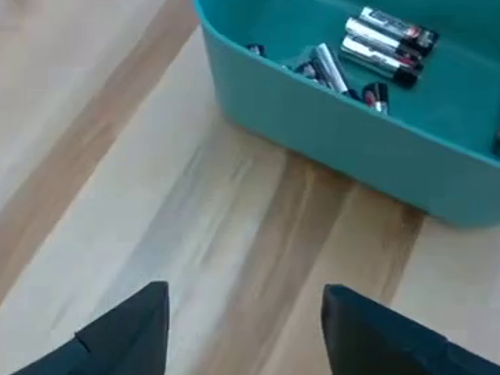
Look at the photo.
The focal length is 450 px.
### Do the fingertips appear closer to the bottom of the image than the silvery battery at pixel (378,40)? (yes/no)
Yes.

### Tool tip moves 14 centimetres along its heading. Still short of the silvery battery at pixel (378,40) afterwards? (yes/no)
Yes.

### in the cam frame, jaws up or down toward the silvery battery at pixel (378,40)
Up.

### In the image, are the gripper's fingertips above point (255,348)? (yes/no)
Yes.

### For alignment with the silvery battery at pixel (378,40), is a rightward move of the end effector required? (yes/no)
Yes.

